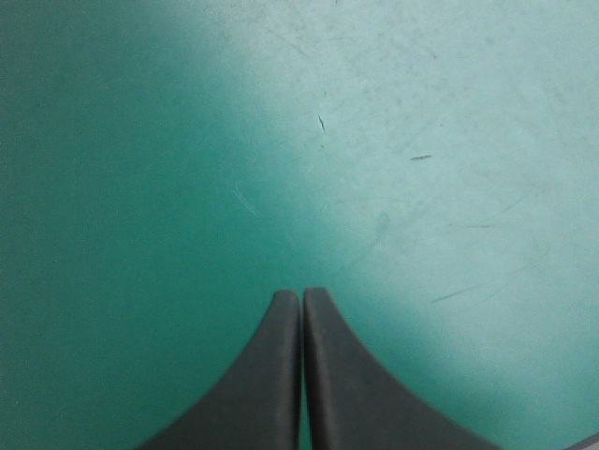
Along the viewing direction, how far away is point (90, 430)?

I'd estimate 21.1 cm.

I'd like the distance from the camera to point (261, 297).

Point (261, 297) sits about 20.9 cm away.

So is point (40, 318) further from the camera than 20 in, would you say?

no

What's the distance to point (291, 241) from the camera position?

I'd say 21.2 cm.

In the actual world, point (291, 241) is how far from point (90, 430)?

It comes to 12.4 cm.

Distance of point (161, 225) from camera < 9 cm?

no

